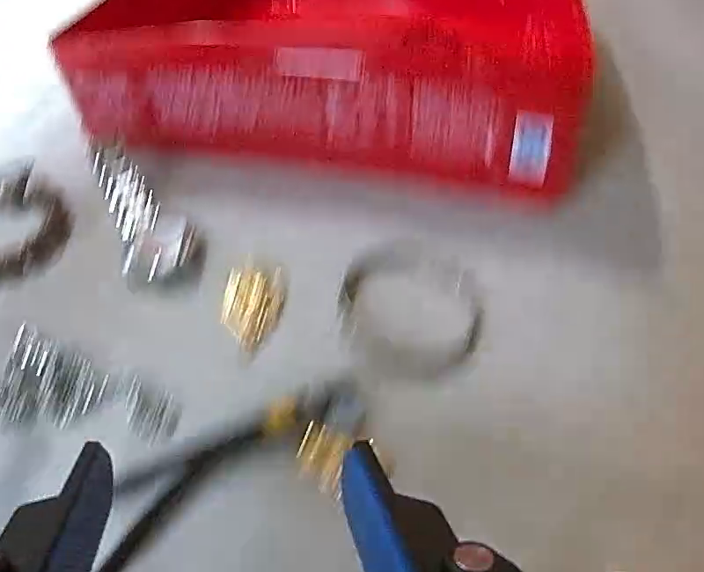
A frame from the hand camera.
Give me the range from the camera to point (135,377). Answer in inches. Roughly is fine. 7 in
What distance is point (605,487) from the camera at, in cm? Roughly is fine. 15 cm
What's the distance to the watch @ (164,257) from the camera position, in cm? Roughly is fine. 20 cm
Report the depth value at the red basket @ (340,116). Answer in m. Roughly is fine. 0.22 m
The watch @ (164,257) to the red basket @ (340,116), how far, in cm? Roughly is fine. 9 cm
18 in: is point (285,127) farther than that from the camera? no
